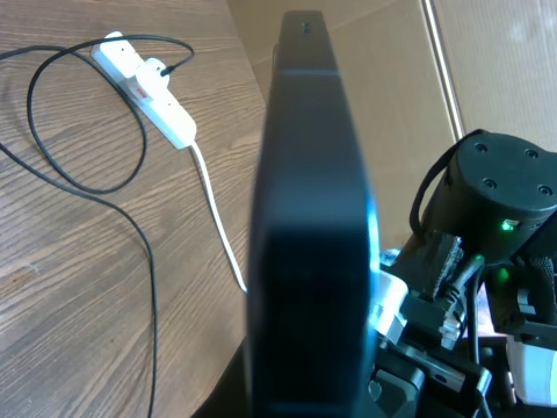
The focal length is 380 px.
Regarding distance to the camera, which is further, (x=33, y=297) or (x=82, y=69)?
(x=82, y=69)

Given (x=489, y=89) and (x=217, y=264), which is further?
(x=489, y=89)

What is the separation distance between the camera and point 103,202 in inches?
20.07

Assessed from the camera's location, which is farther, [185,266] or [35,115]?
[185,266]

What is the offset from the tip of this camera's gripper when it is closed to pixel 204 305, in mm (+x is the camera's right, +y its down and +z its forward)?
(-124, 131, 545)

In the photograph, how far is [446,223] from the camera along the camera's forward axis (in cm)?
21.7

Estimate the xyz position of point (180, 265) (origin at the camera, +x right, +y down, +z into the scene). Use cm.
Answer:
(-15.9, 9.1, 60.9)

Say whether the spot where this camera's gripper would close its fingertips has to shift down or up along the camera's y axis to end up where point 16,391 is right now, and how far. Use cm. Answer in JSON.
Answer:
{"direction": "down", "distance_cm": 15.0}

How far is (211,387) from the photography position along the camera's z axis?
61.1 cm

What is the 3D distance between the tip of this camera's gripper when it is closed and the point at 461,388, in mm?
144

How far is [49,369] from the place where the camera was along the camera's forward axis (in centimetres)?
40.3

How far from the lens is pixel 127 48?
0.580 meters

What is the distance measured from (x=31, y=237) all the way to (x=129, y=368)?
207mm

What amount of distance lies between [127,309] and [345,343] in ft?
1.689

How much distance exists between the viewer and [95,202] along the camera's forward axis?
499 millimetres

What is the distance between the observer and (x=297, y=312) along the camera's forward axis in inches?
1.93

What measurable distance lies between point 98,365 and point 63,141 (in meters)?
0.283

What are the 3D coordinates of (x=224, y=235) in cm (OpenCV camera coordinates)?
(-10.4, 5.0, 72.5)

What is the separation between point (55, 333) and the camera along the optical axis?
417 mm

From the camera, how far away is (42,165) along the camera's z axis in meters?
0.447

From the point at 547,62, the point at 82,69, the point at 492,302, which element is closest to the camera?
the point at 492,302

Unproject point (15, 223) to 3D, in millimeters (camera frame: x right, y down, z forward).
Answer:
(-287, 16, 406)

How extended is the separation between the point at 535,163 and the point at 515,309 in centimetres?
9.8

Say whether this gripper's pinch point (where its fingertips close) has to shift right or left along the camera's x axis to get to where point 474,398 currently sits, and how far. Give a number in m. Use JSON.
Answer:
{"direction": "right", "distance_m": 0.099}

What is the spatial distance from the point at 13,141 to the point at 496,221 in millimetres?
480

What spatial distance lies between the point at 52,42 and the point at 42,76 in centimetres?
5.8

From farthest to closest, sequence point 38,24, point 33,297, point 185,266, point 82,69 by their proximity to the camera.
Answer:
point 185,266, point 82,69, point 38,24, point 33,297
